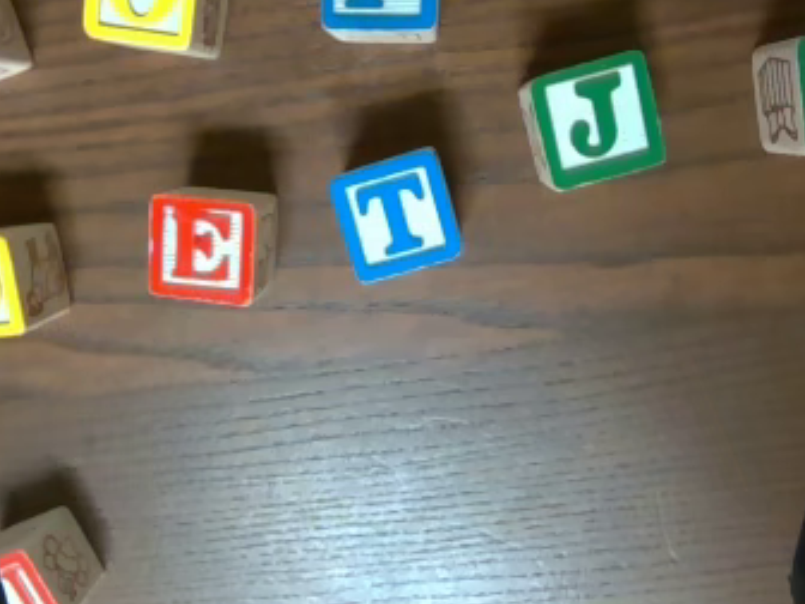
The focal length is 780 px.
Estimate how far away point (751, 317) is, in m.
0.238
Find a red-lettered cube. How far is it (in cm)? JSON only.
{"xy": [209, 224], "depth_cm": 21.5}
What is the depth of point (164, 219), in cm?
21.6
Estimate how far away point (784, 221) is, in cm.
23.1
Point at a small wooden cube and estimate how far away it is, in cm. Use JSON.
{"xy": [44, 557], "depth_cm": 25.3}
